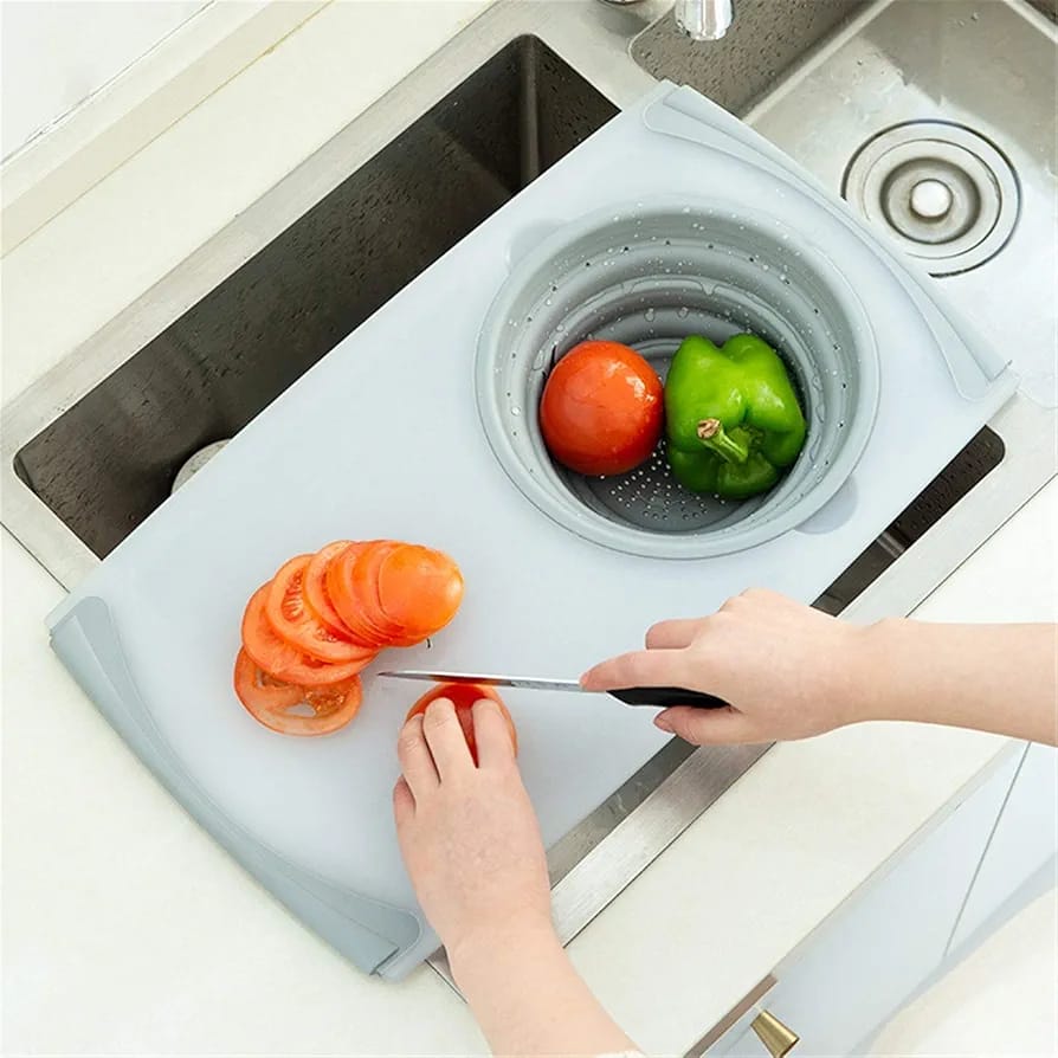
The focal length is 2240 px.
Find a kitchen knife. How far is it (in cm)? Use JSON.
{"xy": [573, 685], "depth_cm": 115.7}
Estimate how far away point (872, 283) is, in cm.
124.2
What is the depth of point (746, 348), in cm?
125.7
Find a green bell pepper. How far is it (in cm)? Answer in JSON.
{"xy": [730, 417], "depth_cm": 122.6}
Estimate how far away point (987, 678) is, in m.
1.065
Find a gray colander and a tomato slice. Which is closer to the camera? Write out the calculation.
Gray colander: at (653, 317), depth ≈ 131.1 cm
Tomato slice: at (285, 652), depth ≈ 115.1 cm
Compare the depths: 115.1 < 131.1
Closer to the camera: tomato slice
